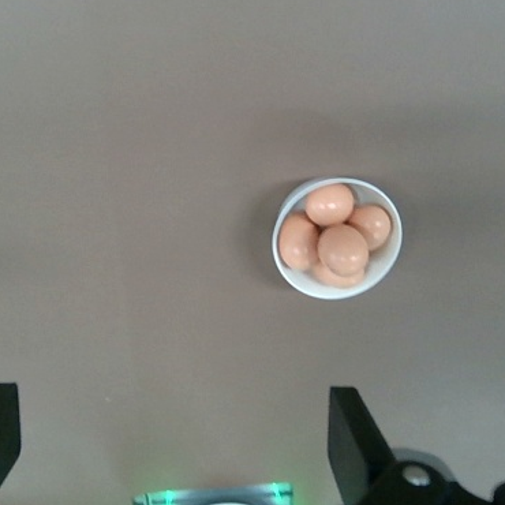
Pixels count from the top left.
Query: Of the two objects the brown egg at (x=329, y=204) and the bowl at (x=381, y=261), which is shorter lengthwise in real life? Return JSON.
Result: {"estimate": "brown egg"}
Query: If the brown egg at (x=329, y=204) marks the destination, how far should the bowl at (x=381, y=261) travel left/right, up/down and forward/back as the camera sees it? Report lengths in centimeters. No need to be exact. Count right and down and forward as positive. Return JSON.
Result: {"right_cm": -6, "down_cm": -5, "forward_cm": -3}
